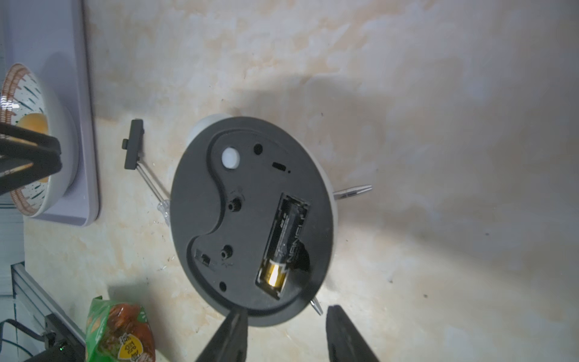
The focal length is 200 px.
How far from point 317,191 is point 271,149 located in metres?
0.032

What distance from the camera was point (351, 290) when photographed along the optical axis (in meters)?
0.147

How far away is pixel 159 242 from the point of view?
244 millimetres

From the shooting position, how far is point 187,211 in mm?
135

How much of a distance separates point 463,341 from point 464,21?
0.170 meters

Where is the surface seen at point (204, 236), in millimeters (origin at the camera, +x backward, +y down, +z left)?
(-133, 29, 54)

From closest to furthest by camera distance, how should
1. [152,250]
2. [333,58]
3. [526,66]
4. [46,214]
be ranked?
[526,66] → [333,58] → [152,250] → [46,214]

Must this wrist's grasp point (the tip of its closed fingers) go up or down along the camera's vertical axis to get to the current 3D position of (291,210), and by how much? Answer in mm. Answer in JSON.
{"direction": "up", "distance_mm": 41}

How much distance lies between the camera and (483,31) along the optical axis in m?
0.108

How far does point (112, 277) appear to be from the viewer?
0.298m

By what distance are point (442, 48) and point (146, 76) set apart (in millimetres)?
279

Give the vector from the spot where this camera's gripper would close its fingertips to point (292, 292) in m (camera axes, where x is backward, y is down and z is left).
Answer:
(-0.012, -0.001, 0.002)

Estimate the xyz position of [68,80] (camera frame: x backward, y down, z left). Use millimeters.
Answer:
(-289, -146, 312)

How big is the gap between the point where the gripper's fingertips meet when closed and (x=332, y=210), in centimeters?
4.5

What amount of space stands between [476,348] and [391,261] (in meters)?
0.061

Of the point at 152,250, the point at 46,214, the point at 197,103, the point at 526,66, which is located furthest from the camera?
the point at 46,214

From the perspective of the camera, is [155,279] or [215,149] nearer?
[215,149]

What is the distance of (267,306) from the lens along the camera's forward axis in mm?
115

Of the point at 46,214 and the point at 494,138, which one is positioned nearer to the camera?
the point at 494,138

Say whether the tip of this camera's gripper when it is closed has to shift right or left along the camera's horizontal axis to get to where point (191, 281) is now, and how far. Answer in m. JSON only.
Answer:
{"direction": "left", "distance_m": 0.070}

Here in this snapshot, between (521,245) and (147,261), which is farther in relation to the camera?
(147,261)

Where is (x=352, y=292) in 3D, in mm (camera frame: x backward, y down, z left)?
(-147, 69, -48)

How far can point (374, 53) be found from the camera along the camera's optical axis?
13.0cm

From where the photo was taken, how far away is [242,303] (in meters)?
0.123

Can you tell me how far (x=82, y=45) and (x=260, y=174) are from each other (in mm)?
348

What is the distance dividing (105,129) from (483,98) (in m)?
0.393

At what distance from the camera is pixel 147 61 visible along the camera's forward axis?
0.750 ft
